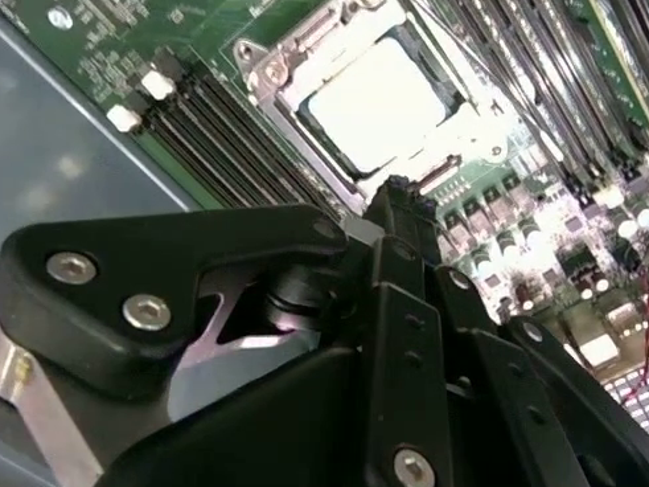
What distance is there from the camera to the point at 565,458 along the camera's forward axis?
0.240 ft

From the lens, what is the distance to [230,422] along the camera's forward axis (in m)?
0.07

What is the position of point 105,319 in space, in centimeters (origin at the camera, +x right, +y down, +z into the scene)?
(-2.8, 1.0, 6.9)

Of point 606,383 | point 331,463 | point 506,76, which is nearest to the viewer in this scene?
point 331,463

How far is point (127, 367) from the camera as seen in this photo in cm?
6.9

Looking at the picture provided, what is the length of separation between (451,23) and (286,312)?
13.8 centimetres

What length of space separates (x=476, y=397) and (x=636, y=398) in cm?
17.9

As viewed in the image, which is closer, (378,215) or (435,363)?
(435,363)

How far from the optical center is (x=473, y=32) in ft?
0.63

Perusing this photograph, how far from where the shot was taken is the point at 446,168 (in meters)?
0.22

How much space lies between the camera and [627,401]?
0.22 meters

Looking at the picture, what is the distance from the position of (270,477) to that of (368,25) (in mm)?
168

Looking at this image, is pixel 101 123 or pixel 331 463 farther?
pixel 101 123

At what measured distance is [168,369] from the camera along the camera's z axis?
73 millimetres

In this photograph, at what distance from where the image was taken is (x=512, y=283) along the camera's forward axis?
25.3cm

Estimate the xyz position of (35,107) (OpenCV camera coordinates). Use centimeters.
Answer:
(-10.4, -4.9, 19.5)

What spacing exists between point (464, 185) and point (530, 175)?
2.9 centimetres

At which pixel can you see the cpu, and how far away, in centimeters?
[378, 105], 20.4 centimeters
